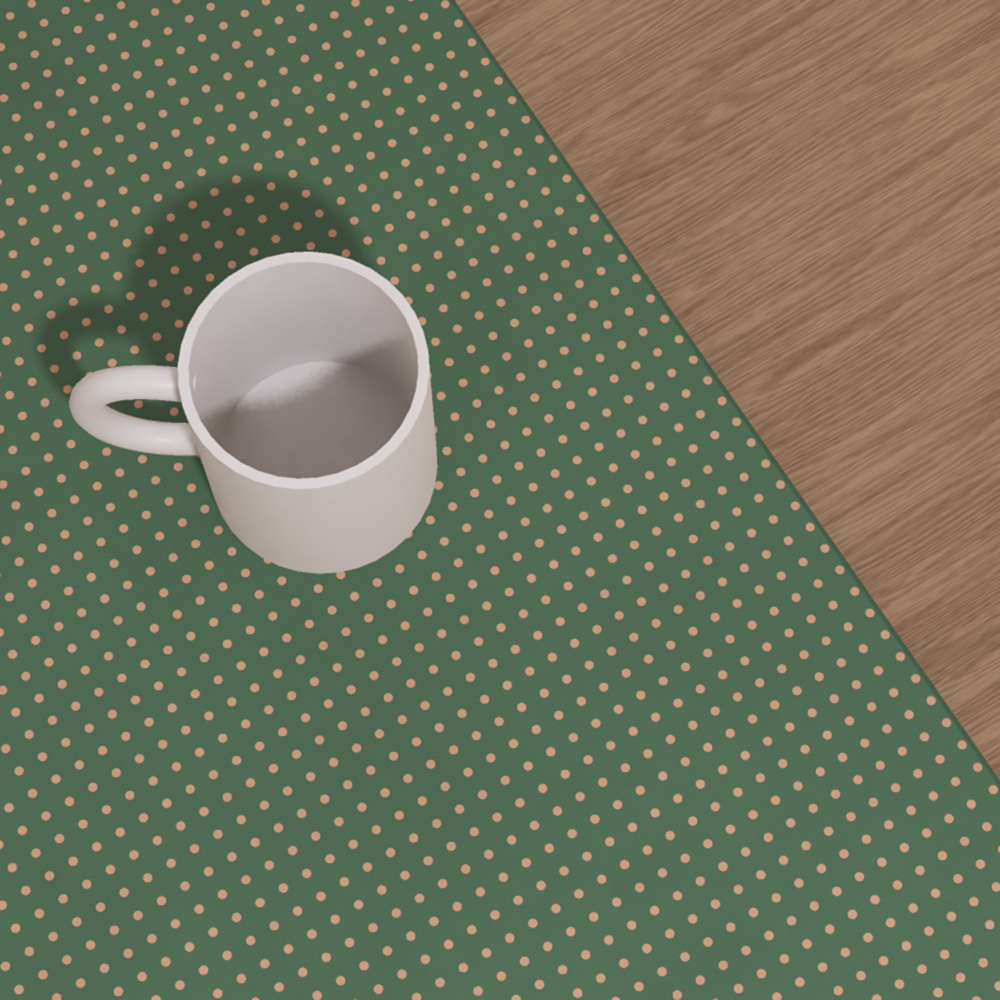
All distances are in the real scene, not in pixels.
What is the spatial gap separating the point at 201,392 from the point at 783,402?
36.47 inches

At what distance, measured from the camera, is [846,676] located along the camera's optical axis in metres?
0.88

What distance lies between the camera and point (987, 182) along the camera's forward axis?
5.836 feet

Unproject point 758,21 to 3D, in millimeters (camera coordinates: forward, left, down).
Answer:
(1811, -163, -302)

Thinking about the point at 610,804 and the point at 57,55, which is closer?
the point at 610,804

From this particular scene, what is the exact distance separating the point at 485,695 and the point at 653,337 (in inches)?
5.06

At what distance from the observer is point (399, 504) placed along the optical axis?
859 mm

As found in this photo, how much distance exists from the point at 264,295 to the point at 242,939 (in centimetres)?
19.3

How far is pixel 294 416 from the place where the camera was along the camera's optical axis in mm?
904

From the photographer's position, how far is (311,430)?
902 millimetres

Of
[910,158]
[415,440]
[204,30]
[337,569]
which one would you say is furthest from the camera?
[910,158]

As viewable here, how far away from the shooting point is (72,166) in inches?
36.74

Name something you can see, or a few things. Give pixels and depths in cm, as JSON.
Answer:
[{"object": "mug", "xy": [293, 409], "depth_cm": 90.4}]

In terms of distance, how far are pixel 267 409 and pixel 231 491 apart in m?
0.07

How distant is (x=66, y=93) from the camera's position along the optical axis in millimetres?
941

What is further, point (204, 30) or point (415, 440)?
point (204, 30)

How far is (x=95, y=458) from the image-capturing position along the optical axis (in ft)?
2.97

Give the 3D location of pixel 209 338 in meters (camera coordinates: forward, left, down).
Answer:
(0.838, 0.085, -0.047)
